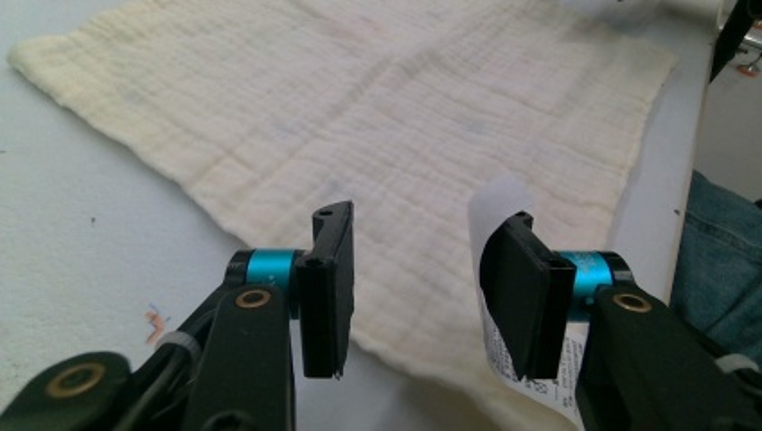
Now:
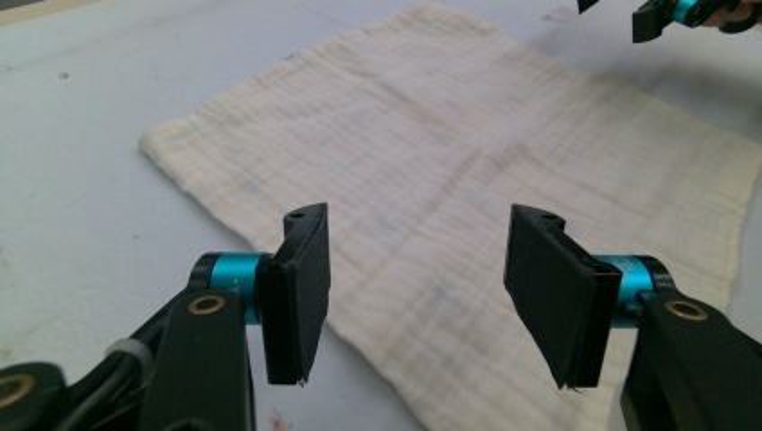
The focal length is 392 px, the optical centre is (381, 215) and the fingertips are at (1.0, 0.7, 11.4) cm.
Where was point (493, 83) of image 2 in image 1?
[412, 2]
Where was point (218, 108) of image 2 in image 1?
[105, 24]
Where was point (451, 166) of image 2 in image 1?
[360, 74]
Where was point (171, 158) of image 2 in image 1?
[47, 72]
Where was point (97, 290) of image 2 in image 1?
out of view
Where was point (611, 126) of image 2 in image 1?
[529, 38]
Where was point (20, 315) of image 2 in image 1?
out of view
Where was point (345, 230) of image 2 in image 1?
[240, 135]
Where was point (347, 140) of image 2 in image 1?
[251, 55]
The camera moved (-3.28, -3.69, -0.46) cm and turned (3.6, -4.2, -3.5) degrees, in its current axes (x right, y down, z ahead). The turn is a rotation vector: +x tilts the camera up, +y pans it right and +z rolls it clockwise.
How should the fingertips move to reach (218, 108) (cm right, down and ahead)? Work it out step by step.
Same point in image 1: (105, 24)
Lens distortion: small
With the camera's turn undone = (105, 24) rotated by (-3.6, 4.2, 3.5) degrees = (163, 47)
Shift in y = 47 - 108 = -61 px
Pixels from centre = 47 - 215 = -168 px
Depth = (focal length * move down - pixels from centre * move ahead) / shift = (392 * (-3.69) - (-168) * (-0.46)) / (-61) = (-1446.48 - 77.28) / (-61) = -1523.76 / (-61) = 25.0 cm
Right of the camera = (x - centre x) * depth / focal length = (218 - 381) * 25.0 / 392 = -10.4 cm
Down from the camera = (y - centre y) * depth / focal length = (108 - 215) * 25.0 / 392 = -6.8 cm
From the fingertips = (right, down, depth) - fingertips = (-10.4, -6.8, 25.0) - (1.0, 0.7, 11.4) = (-11.4, -7.5, 13.6) cm
Between the fingers? no
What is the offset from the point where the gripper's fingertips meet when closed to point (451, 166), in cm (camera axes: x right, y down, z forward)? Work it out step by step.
Same point in image 1: (360, 74)
Lens distortion: small
With the camera's turn undone = (360, 74) rotated by (-3.6, 4.2, 3.5) degrees = (397, 101)
Shift in y = 101 - 166 = -65 px
Pixels from centre = 101 - 215 = -114 px
Depth = (focal length * move down - pixels from centre * move ahead) / shift = (392 * (-3.69) - (-114) * (-0.46)) / (-65) = (-1446.48 - 52.44) / (-65) = -1498.92 / (-65) = 23.1 cm
Right of the camera = (x - centre x) * depth / focal length = (451 - 381) * 23.1 / 392 = 4.1 cm
Down from the camera = (y - centre y) * depth / focal length = (166 - 215) * 23.1 / 392 = -2.9 cm
From the fingertips = (right, down, depth) - fingertips = (4.1, -2.9, 23.1) - (1.0, 0.7, 11.4) = (3.1, -3.6, 11.7) cm
Between the fingers? no
